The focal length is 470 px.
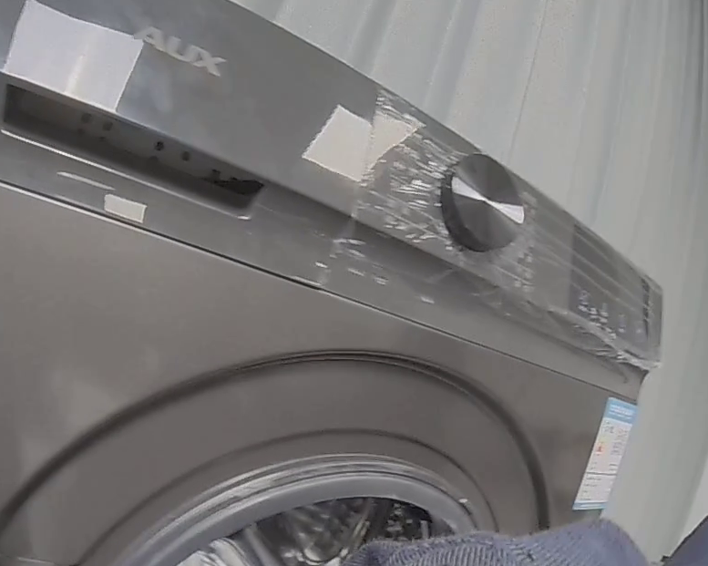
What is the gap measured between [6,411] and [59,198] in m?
0.096

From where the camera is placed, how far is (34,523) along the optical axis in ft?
0.622

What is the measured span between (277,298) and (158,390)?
0.240ft

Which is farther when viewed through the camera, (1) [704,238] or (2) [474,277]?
(1) [704,238]

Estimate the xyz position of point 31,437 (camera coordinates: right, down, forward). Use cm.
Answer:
(-14.7, 6.7, 18.4)

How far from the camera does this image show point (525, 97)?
1.051 metres

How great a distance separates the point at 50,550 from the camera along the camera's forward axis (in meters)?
0.194

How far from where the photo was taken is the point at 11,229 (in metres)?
0.177

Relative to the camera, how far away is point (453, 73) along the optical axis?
3.085 feet

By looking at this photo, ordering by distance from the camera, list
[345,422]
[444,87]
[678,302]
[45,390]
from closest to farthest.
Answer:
[45,390] → [345,422] → [444,87] → [678,302]

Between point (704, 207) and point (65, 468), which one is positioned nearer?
point (65, 468)

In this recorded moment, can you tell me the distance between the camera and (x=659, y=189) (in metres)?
1.423

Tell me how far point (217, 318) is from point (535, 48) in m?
1.158

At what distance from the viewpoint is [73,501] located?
0.200 meters

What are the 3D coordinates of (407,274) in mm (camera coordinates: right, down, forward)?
(31, -5, 270)

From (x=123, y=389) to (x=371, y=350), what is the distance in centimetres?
13.2

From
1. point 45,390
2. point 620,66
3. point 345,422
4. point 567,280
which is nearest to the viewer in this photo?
point 45,390

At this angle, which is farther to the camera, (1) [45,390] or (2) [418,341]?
(2) [418,341]

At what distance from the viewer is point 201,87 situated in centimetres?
20.6

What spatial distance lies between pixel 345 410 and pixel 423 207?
12.7 centimetres

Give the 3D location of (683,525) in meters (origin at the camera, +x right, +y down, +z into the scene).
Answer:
(1.662, 1.202, 1.869)

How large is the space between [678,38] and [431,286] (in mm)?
2036

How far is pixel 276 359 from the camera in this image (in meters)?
0.240
